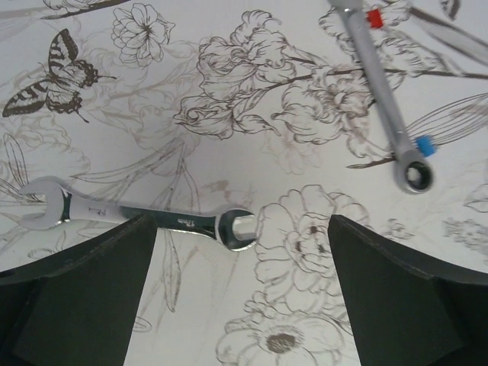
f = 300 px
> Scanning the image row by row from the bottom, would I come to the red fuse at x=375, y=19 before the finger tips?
no
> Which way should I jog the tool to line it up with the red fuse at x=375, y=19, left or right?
right
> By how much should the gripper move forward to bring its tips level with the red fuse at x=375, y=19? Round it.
about 24 cm
